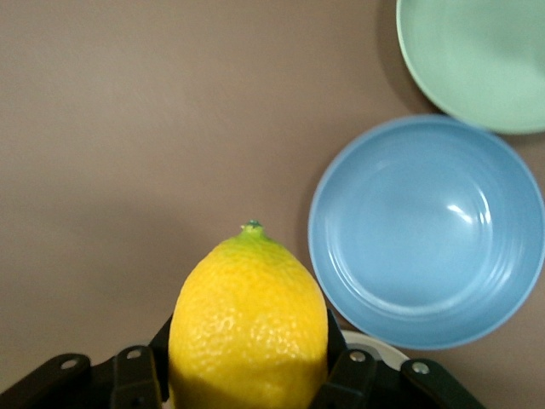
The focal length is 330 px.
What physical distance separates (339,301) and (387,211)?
0.09 meters

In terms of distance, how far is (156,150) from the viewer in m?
0.31

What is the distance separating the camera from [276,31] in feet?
0.98

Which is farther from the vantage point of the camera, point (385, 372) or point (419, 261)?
point (419, 261)

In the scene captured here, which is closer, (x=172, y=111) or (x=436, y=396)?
(x=436, y=396)

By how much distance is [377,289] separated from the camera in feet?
0.98

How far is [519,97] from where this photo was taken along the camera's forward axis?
27.7cm

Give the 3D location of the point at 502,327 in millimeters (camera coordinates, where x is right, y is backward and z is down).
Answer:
(209, -300, 109)

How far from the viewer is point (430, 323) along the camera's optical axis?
0.960 ft

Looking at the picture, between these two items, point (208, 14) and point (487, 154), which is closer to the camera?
point (487, 154)

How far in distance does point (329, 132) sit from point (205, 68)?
12.8cm

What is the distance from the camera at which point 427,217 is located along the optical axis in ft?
0.97

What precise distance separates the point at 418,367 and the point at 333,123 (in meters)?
0.23

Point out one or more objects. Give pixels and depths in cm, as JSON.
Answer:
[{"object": "mint plate", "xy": [477, 55], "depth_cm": 28.1}]

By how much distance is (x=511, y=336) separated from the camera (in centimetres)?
30.0

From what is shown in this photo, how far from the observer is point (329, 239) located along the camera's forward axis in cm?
29.1

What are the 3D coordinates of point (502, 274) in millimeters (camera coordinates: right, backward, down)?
(201, -288, 59)

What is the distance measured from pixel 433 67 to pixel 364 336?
0.24 metres
